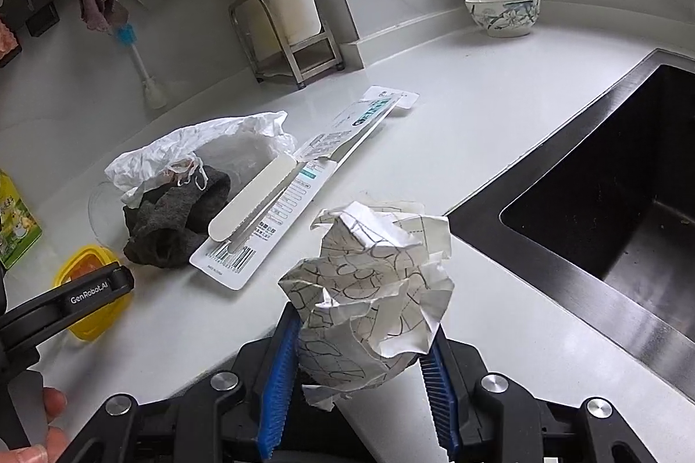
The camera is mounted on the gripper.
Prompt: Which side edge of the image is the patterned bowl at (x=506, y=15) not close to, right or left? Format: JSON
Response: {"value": "left"}

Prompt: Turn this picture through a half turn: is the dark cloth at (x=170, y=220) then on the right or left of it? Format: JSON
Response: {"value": "right"}

